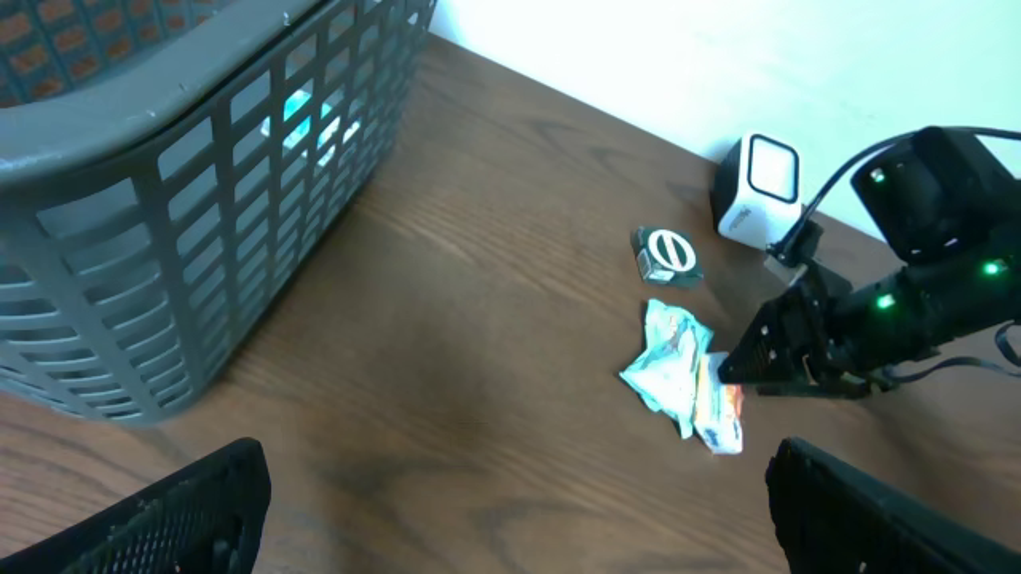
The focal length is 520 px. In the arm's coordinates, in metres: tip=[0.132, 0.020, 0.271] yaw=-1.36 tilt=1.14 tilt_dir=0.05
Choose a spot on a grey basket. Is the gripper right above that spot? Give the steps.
Grey basket: at (185, 168)
Where the gripper would land: below the image
Offset right in the image ~ -0.101 m
Offset up in the image ~ 0.110 m
Image right, in the arm's axes = (cos(yaw), sin(yaw)) = (cos(-1.36), sin(-1.36)) = (0.209, -0.978)
Image up, in the arm's axes = (-sin(yaw), cos(yaw)) = (0.978, 0.209)
Move = offset right * image right + offset up * image up = -0.101 * (0.209, -0.978) + 0.110 * (0.978, 0.209) = (0.086, 0.122) m
Goal = tip + move = (0.132, 0.020) + (0.086, 0.122) = (0.218, 0.142) m
Distance to move = sqrt(0.086**2 + 0.122**2) = 0.149 m
Lined up (within 0.02 m)? 0.149 >= 0.02, so no
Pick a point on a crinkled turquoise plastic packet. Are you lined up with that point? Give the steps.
Crinkled turquoise plastic packet: at (661, 375)
Where the gripper would land: below the image
Offset right in the image ~ 0.217 m
Offset up in the image ~ 0.182 m
Image right, in the arm's axes = (cos(yaw), sin(yaw)) = (cos(-1.36), sin(-1.36)) = (0.209, -0.978)
Image up, in the arm's axes = (-sin(yaw), cos(yaw)) = (0.978, 0.209)
Move = offset right * image right + offset up * image up = 0.217 * (0.209, -0.978) + 0.182 * (0.978, 0.209) = (0.223, -0.174) m
Goal = tip + move = (0.132, 0.020) + (0.223, -0.174) = (0.355, -0.154) m
Distance to move = sqrt(0.223**2 + (-0.174)**2) = 0.283 m
Lined up (within 0.02 m)? 0.283 >= 0.02, so no
